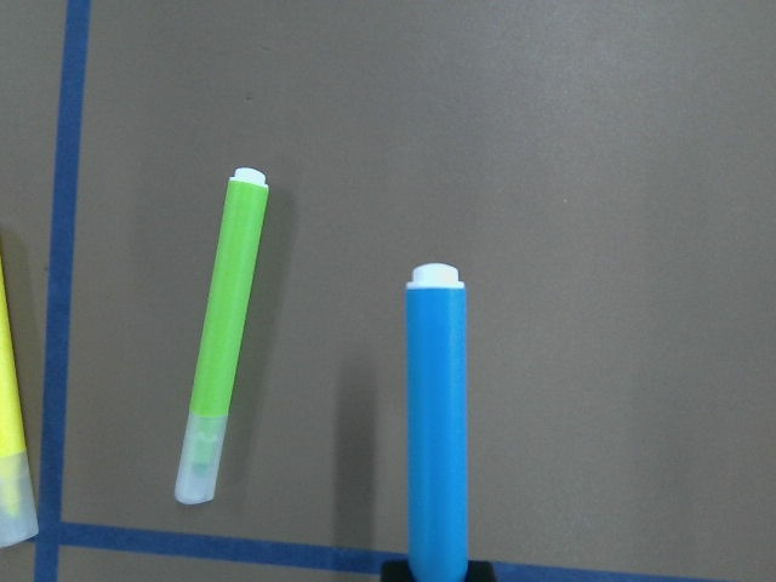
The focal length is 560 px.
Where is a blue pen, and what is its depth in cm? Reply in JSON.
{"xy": [434, 290], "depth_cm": 13.6}
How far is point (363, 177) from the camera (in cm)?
22.4
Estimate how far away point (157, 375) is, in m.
0.23
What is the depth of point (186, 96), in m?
0.23
